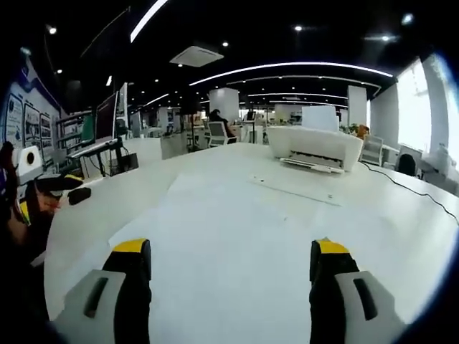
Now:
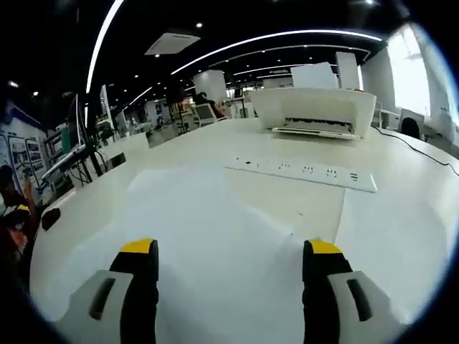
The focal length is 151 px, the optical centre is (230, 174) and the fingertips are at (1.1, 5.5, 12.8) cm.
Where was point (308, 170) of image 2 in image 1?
[302, 190]
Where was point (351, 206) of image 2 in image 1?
[328, 218]
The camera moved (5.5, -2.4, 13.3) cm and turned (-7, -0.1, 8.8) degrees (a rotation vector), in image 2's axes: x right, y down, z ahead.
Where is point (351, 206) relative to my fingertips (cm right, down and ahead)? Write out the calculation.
Same point in image 1: (328, 218)
Lens distortion: too large to triangulate
Estimated depth ≈ 13.5 cm
Right of the camera ≈ 14.6 cm
Down from the camera ≈ 3.9 cm
Offset = (right, down, depth) − fingertips = (14.6, 3.9, 13.5) − (1.1, 5.5, 12.8) = (13.5, -1.6, 0.7) cm
Between the fingers? no
